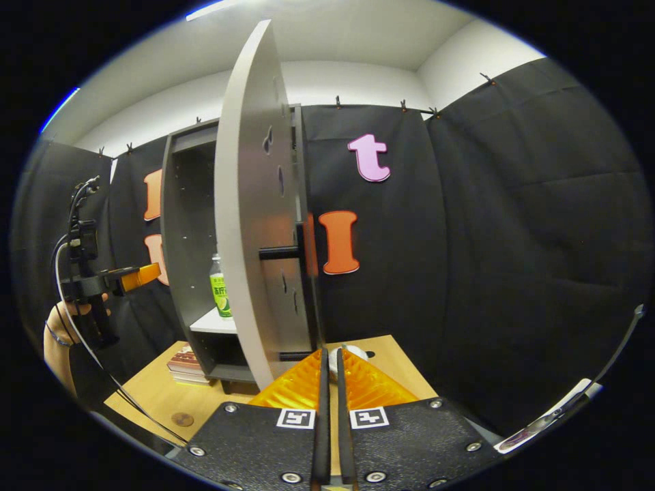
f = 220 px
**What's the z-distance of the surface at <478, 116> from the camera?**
0.633 meters

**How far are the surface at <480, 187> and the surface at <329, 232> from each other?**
0.743 meters

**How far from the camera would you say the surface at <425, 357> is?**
1.058 meters

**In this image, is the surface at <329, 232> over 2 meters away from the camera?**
nope

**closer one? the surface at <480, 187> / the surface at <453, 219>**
the surface at <480, 187>

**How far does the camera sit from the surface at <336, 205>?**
1.019 meters

